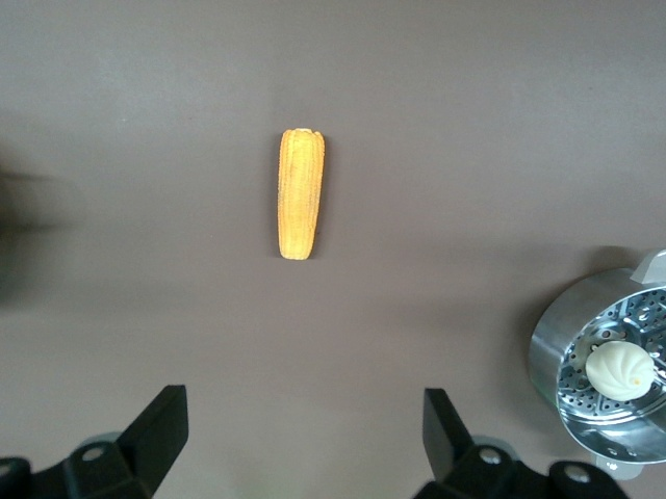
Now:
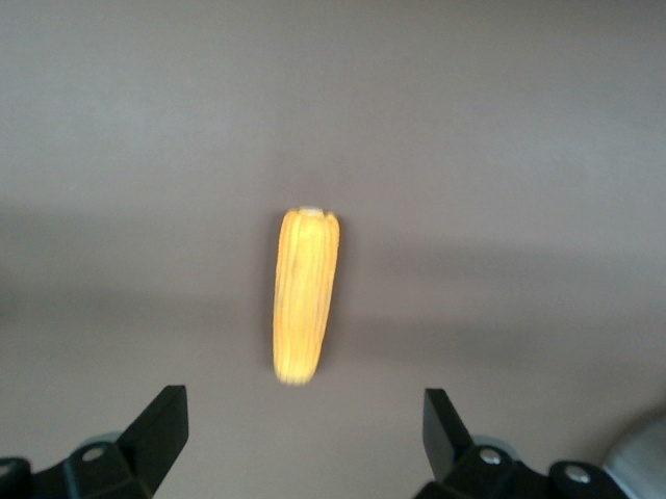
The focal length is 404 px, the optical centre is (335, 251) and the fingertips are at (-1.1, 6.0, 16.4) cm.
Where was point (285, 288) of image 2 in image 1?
[285, 186]
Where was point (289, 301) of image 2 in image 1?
[289, 196]
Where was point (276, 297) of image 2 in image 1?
[279, 194]
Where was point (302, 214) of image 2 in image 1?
[296, 130]
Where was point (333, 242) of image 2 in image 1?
[319, 150]
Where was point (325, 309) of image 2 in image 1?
[316, 201]
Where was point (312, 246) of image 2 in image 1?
[304, 152]
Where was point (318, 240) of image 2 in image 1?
[308, 148]
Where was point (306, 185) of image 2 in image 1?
[299, 112]
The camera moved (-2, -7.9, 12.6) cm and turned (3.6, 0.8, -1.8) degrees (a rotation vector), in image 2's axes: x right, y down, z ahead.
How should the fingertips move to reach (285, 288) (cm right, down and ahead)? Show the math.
Same point in image 1: (285, 186)
Lens distortion: small
Corrected for the turn = (285, 186) rotated by (-3.6, -0.8, 1.8) degrees = (281, 210)
Disparity in y = 210 - 288 = -78 px
Pixels from centre = 210 - 251 = -41 px
Depth = (focal length * move down - pixels from centre * move ahead) / disparity = (404 * (-7.9) - (-41) * 12.6) / (-78) = (-3191.6 - (-516.6)) / (-78) = -2675 / (-78) = 34.3 cm
Right of the camera = (x - centre x) * depth / focal length = (285 - 335) * 34.3 / 404 = -4.2 cm
Down from the camera = (y - centre y) * depth / focal length = (288 - 251) * 34.3 / 404 = 3.1 cm
From the fingertips = (right, down, depth) - fingertips = (-4.2, 3.1, 34.3) - (-1.1, 6.0, 16.4) = (-3.1, -2.9, 17.9) cm
If I closed now, would that point be between the fingertips? no
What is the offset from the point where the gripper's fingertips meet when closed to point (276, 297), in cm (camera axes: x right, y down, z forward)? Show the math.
Same point in image 1: (279, 194)
Lens distortion: small
Corrected for the turn = (279, 194) rotated by (-3.6, -0.8, 1.8) degrees = (275, 218)
Disparity in y = 218 - 297 = -79 px
Pixels from centre = 218 - 251 = -33 px
Depth = (focal length * move down - pixels from centre * move ahead) / disparity = (404 * (-7.9) - (-33) * 12.6) / (-79) = (-3191.6 - (-415.8)) / (-79) = -2775.8 / (-79) = 35.1 cm
Right of the camera = (x - centre x) * depth / focal length = (276 - 335) * 35.1 / 404 = -5.1 cm
Down from the camera = (y - centre y) * depth / focal length = (297 - 251) * 35.1 / 404 = 4.0 cm
From the fingertips = (right, down, depth) - fingertips = (-5.1, 4.0, 35.1) - (-1.1, 6.0, 16.4) = (-4.0, -2.0, 18.7) cm
If I closed now, would that point be between the fingertips? no
